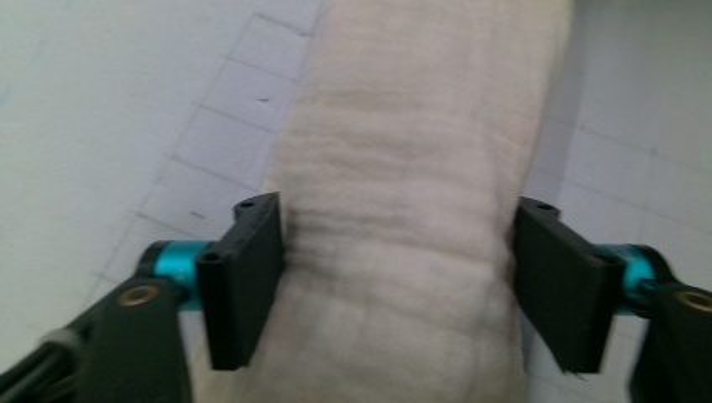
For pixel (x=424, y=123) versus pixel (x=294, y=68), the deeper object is pixel (x=294, y=68).
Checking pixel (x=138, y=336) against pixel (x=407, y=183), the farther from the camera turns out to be pixel (x=407, y=183).
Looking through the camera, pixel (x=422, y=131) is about 96 mm away.
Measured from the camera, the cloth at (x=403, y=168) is 93 mm away.
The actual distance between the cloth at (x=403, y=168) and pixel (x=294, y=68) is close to 58 mm.
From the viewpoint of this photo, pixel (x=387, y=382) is 79 mm away.
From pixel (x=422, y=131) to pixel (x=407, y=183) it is 15 mm.
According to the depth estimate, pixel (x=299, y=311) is 87 mm from the camera.
